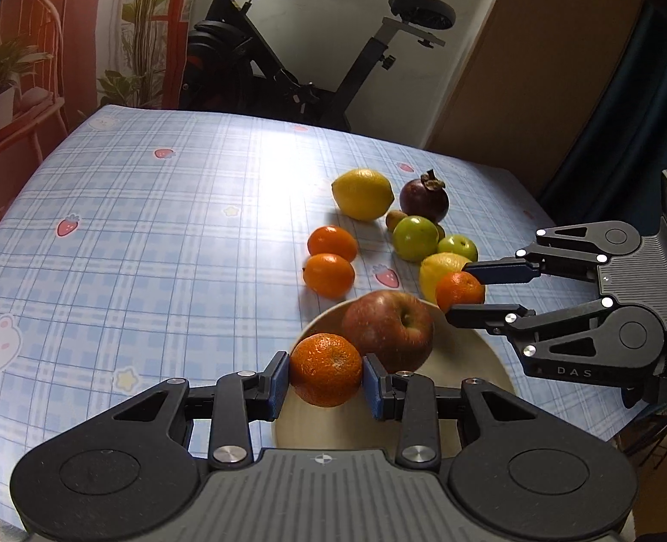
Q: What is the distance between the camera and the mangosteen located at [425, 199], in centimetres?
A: ~34.1 centimetres
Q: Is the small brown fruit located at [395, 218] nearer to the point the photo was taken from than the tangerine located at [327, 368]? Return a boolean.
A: False
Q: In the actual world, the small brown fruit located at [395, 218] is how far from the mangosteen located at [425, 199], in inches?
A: ~1.7 inches
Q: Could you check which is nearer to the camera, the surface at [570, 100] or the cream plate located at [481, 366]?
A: The cream plate located at [481, 366]
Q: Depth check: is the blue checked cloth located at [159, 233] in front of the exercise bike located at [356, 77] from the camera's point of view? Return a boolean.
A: True
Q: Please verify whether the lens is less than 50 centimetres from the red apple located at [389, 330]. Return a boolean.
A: True
